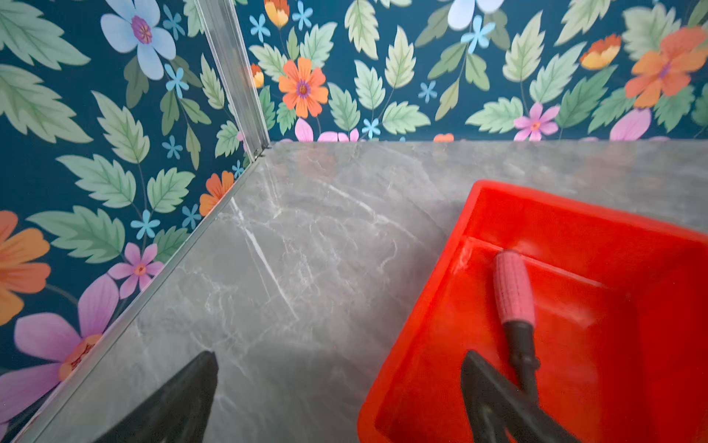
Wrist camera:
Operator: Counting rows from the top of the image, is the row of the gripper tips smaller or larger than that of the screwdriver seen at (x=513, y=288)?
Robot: Larger.
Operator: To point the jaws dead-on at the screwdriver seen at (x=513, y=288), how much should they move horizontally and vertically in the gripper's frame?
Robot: 4.8 inches right, 1.2 inches down.
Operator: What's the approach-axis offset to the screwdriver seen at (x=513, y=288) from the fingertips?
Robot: About 3.0 inches.
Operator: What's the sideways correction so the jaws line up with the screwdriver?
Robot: 4.8 inches right.
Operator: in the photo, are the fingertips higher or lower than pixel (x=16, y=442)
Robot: Higher.
